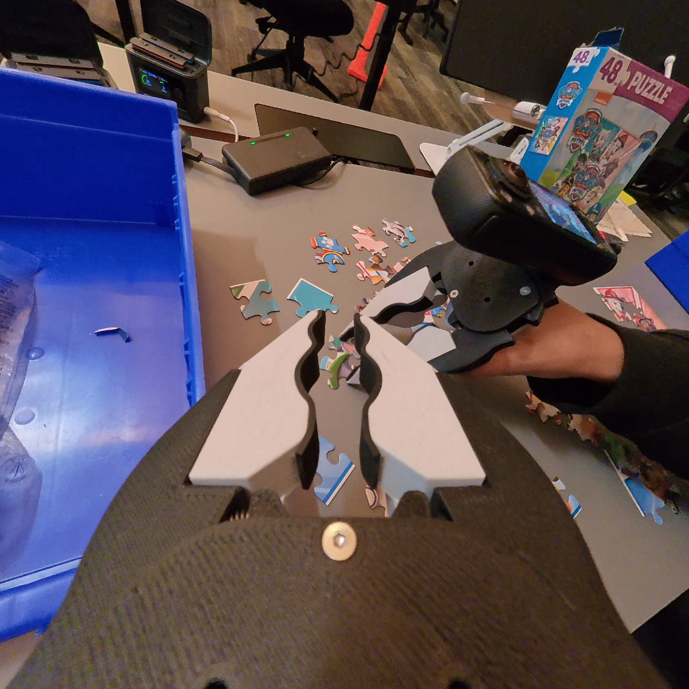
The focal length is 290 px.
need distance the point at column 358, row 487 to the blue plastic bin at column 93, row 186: It comes to 12.7 inches.
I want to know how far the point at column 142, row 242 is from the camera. Somewhere near 10.4 inches.
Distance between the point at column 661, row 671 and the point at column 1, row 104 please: It's about 26.2 inches.
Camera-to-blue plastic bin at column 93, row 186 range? I'd say 9.3 inches.
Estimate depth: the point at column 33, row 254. I'd estimate 9.0 inches.
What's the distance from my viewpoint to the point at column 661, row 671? Approximately 9.9 inches.
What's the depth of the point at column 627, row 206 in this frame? Maybe 28.4 inches.
